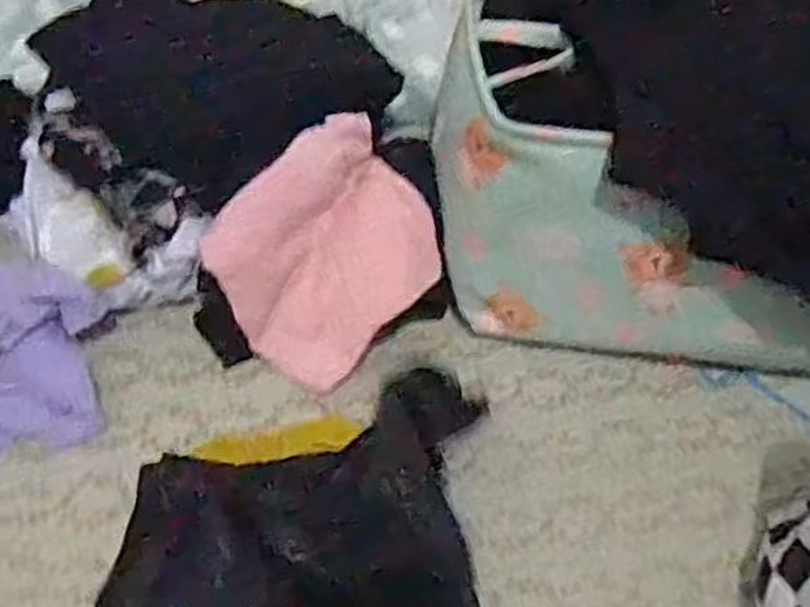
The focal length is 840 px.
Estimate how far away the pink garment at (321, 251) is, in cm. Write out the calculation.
Edges: (247, 345), (416, 186)
Physical size: about 20.7 cm
Size in the image = sqrt((416 - 247)^2 + (345 - 186)^2) = 232 px
Depth = focal length * physical size / size in the image = 840 * 20.7 / 232 = 74.9 cm
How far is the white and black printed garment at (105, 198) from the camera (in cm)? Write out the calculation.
Edges: (21, 147), (196, 295)
Physical size: about 20.6 cm
Size in the image = sqrt((196 - 21)^2 + (295 - 147)^2) = 229 px
Depth = focal length * physical size / size in the image = 840 * 20.6 / 229 = 75.6 cm
